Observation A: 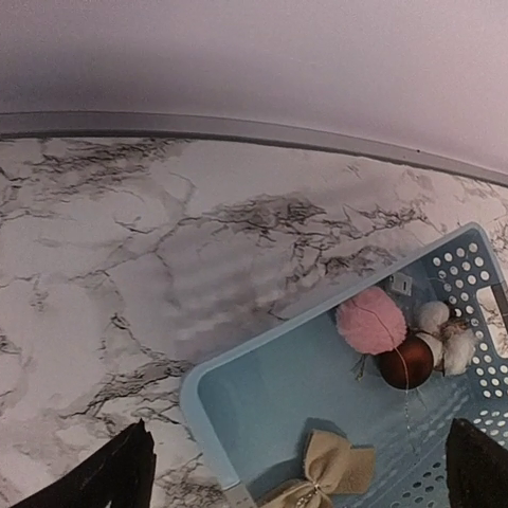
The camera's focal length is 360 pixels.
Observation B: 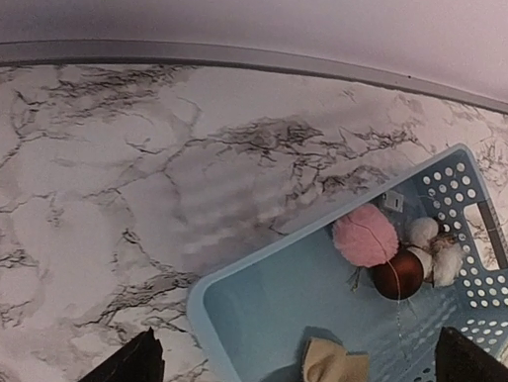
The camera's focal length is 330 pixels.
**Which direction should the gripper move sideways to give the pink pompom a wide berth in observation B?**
left

